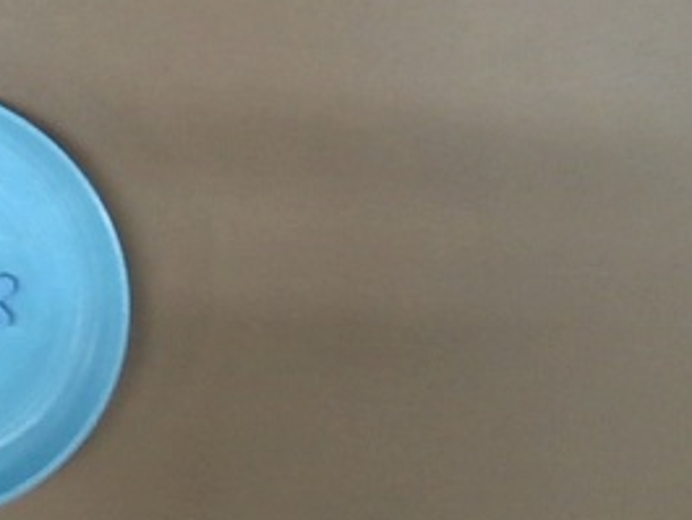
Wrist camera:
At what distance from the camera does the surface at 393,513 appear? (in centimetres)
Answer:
roughly 53.0 cm
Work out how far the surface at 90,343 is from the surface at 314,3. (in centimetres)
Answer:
roughly 18.5 cm
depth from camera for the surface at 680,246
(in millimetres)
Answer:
roughly 542 mm
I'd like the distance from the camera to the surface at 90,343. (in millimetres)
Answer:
roughly 451 mm
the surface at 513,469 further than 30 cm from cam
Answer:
yes
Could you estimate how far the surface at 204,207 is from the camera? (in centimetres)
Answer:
roughly 46.7 cm
